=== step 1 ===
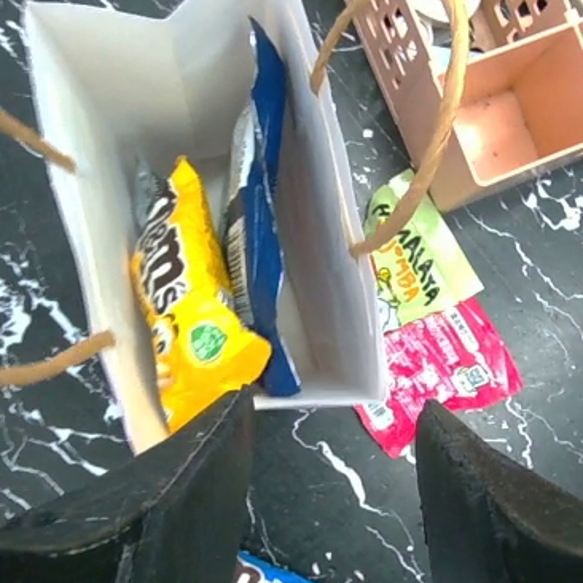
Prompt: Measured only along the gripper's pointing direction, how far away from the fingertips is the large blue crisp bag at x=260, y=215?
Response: 9.1 cm in the pointing direction.

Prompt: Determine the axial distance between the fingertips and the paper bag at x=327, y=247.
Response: Still 8.6 cm.

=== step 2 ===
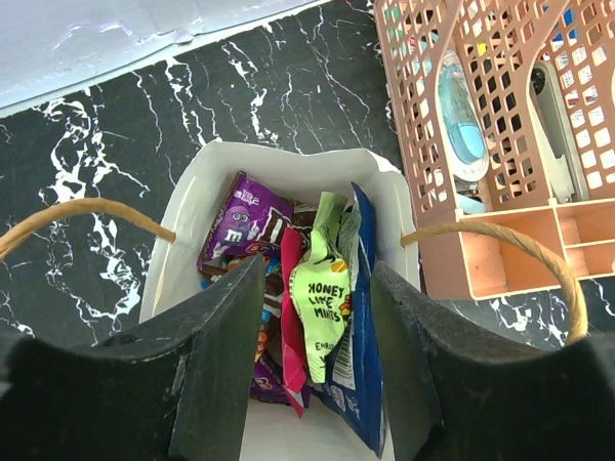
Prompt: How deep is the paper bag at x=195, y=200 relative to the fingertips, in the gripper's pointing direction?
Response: 4.8 cm along the approach axis.

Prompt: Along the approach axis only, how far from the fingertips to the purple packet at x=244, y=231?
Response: About 6.2 cm along the axis.

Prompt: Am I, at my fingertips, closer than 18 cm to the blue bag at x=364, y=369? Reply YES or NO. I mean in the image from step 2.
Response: YES

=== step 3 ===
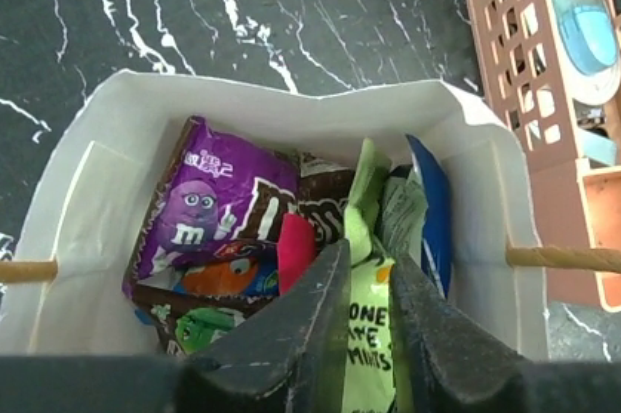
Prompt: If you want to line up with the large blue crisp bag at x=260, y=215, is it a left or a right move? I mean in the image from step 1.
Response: It's left for the large blue crisp bag at x=260, y=215.

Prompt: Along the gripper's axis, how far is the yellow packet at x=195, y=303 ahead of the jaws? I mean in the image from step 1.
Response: Roughly 7.4 cm ahead of the tips.

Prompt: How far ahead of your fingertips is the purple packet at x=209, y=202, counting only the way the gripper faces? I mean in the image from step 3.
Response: The purple packet at x=209, y=202: 2.9 cm.

